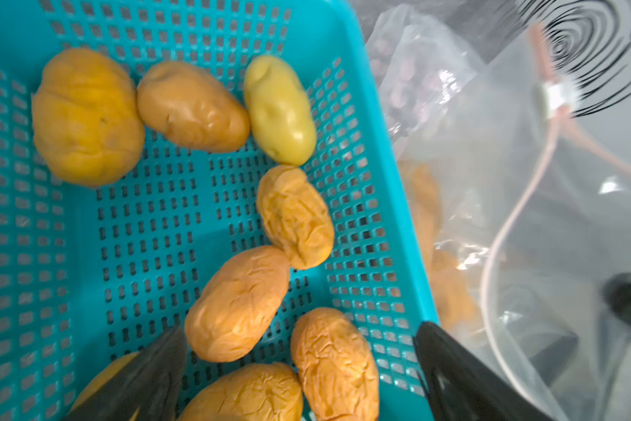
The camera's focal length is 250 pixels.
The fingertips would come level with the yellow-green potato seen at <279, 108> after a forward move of 16 centimeters.
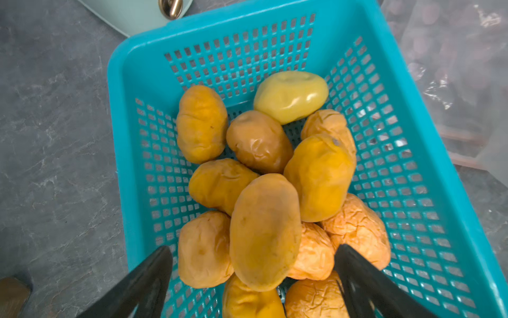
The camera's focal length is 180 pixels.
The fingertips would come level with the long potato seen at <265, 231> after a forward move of 3 centimeters.
